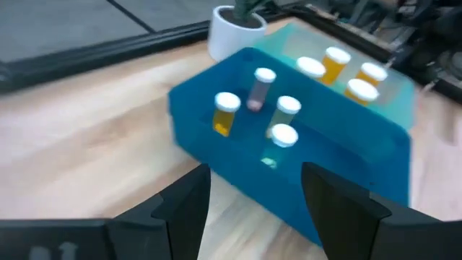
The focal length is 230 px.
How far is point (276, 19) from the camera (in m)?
0.653
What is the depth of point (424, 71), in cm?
59.4
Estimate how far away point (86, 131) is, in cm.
27.8
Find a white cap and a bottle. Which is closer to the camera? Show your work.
White cap: at (227, 100), depth ≈ 26.5 cm
Bottle: at (265, 75), depth ≈ 32.1 cm
Compare the depths: 26.5 < 32.1
Closer: white cap
